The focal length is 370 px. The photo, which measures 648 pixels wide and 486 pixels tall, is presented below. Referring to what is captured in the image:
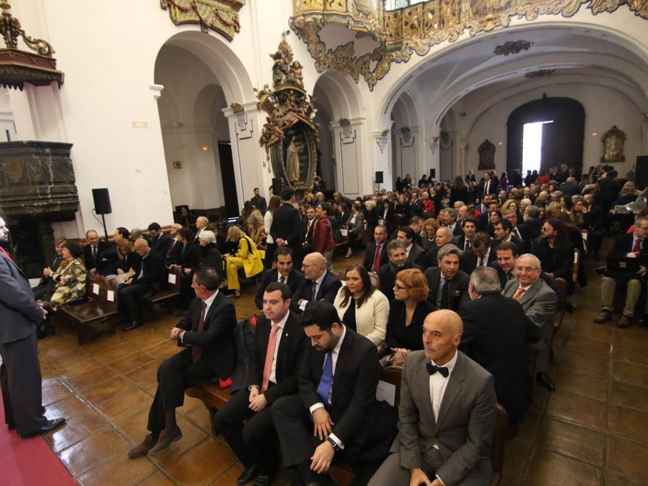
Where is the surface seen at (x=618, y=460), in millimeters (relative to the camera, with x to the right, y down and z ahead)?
(1819, 1340, 2253)

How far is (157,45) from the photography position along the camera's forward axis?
7.02 meters

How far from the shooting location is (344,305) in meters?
2.87

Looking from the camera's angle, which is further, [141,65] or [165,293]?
[141,65]

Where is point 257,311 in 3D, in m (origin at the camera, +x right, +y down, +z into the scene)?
(-0.93, 0.96, 5.14)

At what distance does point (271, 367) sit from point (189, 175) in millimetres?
10276

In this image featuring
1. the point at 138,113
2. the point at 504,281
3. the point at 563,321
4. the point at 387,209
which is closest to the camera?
the point at 504,281

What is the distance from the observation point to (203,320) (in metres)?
2.71

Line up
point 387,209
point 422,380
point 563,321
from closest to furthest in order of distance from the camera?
point 422,380 < point 563,321 < point 387,209

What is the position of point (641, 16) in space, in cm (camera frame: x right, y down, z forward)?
(710, -505, 815)

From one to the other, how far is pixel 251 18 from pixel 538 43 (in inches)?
358

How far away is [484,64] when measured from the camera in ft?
44.3

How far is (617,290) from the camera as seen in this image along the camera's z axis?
431 cm

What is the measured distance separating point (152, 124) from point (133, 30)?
1.60 metres

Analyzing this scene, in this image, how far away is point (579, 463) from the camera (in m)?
2.25

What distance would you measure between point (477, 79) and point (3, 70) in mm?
14701

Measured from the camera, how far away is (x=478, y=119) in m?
19.9

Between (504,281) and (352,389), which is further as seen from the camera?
(504,281)

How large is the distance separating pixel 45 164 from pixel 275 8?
650cm

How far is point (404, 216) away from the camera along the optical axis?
900 cm

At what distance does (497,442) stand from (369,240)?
668 centimetres

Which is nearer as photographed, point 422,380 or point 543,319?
point 422,380

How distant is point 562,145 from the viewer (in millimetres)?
17824
